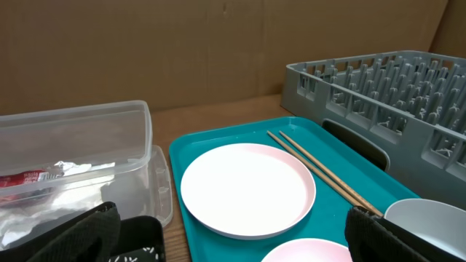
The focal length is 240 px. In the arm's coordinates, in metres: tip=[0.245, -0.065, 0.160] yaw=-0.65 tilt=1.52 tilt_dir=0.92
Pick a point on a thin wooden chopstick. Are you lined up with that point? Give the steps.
Thin wooden chopstick: pixel (328, 171)
Going straight down, the gripper lands: below the image
Error right in the image ≈ 0.151 m
Error up in the image ≈ 0.230 m
Image right, in the arm's axes = (cos(yaw), sin(yaw)) = (cos(-0.65), sin(-0.65)) = (0.796, -0.605)
Image up, in the arm's axes = (-sin(yaw), cos(yaw)) = (0.605, 0.796)
Move = error right × image right + error up × image up = 0.151 × (0.796, -0.605) + 0.230 × (0.605, 0.796) = (0.259, 0.092) m
Target = tip + move = (0.245, -0.065) + (0.259, 0.092) = (0.504, 0.027) m
Length of the move = √(0.259² + 0.092²) = 0.275 m
Lined up (within 0.02 m)? 0.275 ≥ 0.02, so no
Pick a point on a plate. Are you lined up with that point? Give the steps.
Plate: pixel (248, 185)
Going straight down, the gripper lands: below the image
Error right in the image ≈ 0.023 m
Error up in the image ≈ 0.202 m
Image right, in the arm's axes = (cos(yaw), sin(yaw)) = (cos(-0.65), sin(-0.65)) = (0.796, -0.605)
Image up, in the arm's axes = (-sin(yaw), cos(yaw)) = (0.605, 0.796)
Move = error right × image right + error up × image up = 0.023 × (0.796, -0.605) + 0.202 × (0.605, 0.796) = (0.141, 0.147) m
Target = tip + move = (0.245, -0.065) + (0.141, 0.147) = (0.386, 0.082) m
Length of the move = √(0.141² + 0.147²) = 0.204 m
Lined up (within 0.02 m)? 0.204 ≥ 0.02, so no
